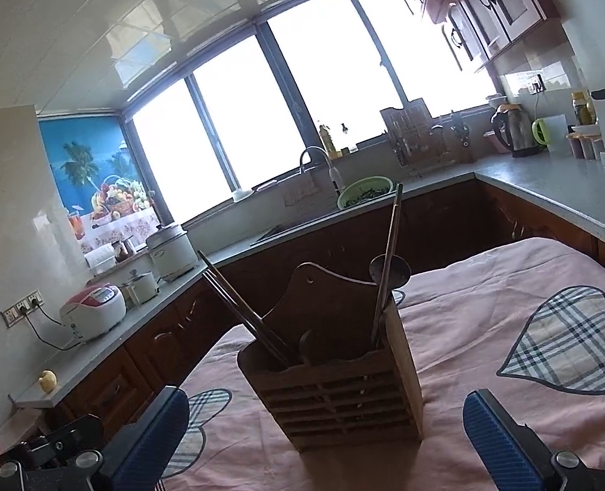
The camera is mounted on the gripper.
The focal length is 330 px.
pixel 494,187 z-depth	3.4 feet
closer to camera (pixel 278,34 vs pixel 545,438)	pixel 545,438
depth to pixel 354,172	6.4 feet
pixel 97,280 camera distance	5.4 feet
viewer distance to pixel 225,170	7.7 feet
